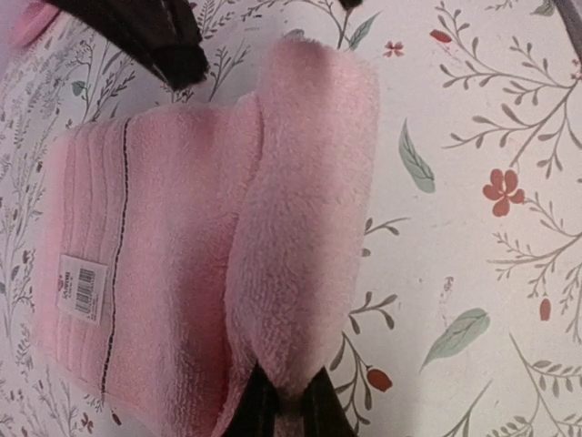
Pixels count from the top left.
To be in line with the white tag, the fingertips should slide 11 cm left.
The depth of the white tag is 14 cm.
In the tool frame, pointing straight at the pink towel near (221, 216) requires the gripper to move up.
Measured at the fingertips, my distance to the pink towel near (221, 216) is 6 cm.
